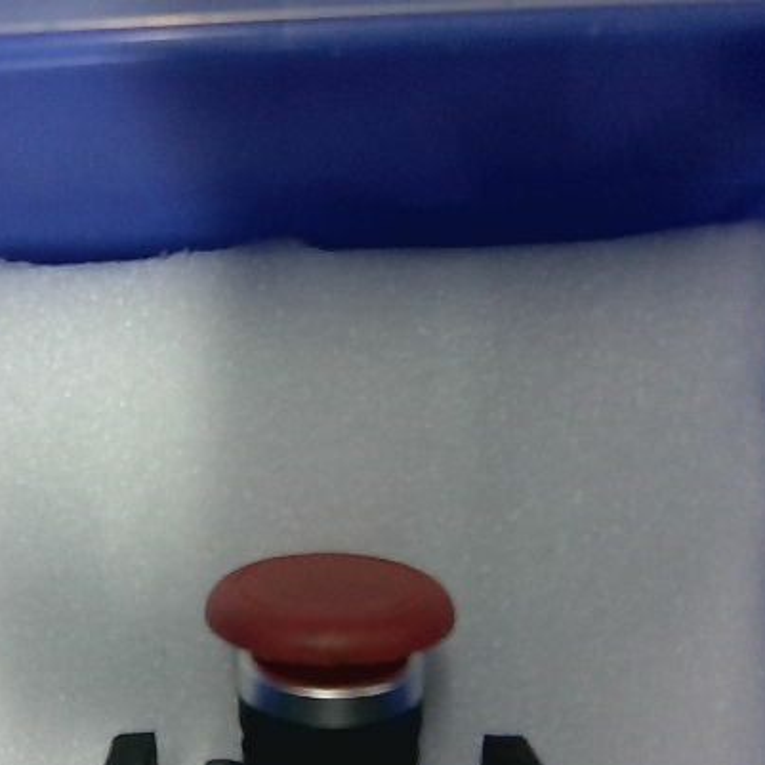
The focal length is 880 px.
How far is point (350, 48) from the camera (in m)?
0.114
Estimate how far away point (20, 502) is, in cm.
15.7
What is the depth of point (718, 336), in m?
0.152
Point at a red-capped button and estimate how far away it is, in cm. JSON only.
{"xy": [310, 611], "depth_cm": 12.8}
